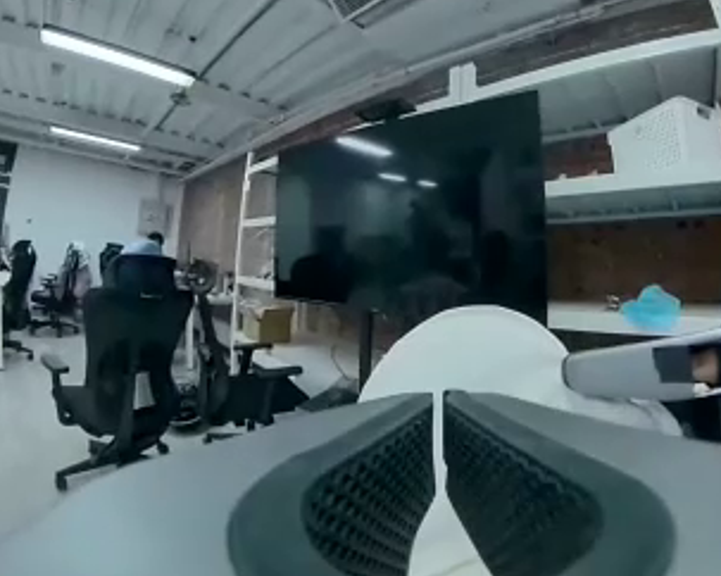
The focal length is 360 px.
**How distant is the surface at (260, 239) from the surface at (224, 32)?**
approx. 1.94 m

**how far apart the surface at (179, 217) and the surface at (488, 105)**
approx. 6.03 m

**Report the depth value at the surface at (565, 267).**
approx. 1.54 m

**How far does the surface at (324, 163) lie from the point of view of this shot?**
approx. 1.43 m

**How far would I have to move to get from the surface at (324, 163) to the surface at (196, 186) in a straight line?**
approx. 5.19 m

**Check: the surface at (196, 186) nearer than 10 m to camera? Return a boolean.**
true

